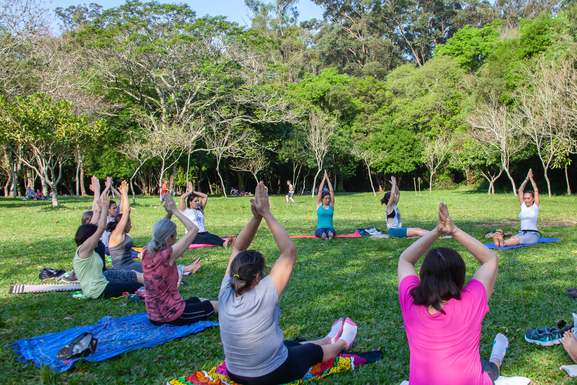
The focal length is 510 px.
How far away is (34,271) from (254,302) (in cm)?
700

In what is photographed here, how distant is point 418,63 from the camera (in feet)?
190

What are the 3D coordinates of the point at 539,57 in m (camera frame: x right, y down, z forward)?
(16.69, -9.00, 32.01)

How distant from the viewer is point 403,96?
47077 millimetres

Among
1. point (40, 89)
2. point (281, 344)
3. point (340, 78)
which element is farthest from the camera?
point (340, 78)

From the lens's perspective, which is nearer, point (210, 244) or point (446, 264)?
point (446, 264)

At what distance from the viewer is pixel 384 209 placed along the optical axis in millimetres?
23327

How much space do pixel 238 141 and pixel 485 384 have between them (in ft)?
110

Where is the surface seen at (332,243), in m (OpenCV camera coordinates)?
(1.06, 1.18, 11.74)

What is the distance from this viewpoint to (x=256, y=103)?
37.1 metres

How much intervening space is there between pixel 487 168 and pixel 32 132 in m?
33.0

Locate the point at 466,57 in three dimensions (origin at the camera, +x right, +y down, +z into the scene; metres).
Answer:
(17.02, -12.95, 46.89)

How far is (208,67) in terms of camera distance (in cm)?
3460

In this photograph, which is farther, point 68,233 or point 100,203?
point 68,233

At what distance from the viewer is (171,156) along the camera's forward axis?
37974 millimetres

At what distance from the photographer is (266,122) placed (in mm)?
38779

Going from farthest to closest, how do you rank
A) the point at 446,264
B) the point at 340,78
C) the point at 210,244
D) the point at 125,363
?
the point at 340,78
the point at 210,244
the point at 125,363
the point at 446,264

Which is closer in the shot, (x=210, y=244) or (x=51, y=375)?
(x=51, y=375)

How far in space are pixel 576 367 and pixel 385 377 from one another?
1.63 meters

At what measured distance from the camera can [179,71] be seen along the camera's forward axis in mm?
34533

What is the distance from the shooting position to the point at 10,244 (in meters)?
12.9

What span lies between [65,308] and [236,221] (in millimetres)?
12117

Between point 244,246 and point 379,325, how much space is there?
80.9 inches
